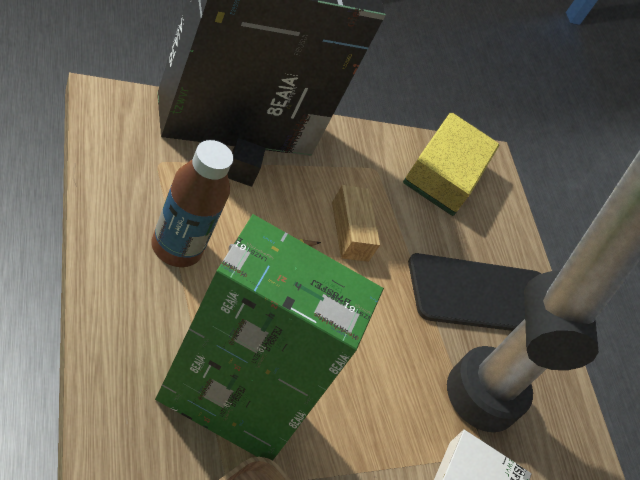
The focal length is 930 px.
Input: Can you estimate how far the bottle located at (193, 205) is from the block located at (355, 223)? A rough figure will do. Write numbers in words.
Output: Nineteen centimetres.
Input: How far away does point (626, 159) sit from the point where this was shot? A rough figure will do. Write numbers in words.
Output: Two hundred fifty centimetres.
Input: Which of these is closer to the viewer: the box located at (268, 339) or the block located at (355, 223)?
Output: The box.
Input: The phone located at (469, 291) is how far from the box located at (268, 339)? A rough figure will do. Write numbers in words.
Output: Thirty-four centimetres.
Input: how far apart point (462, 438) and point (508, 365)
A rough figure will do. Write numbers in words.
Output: Seven centimetres.
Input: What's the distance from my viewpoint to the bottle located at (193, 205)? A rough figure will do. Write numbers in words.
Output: Seventy-five centimetres.
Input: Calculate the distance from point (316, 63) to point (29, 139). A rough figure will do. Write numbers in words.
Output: One hundred twelve centimetres.
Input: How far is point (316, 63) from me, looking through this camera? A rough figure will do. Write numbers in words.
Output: Eighty-five centimetres.
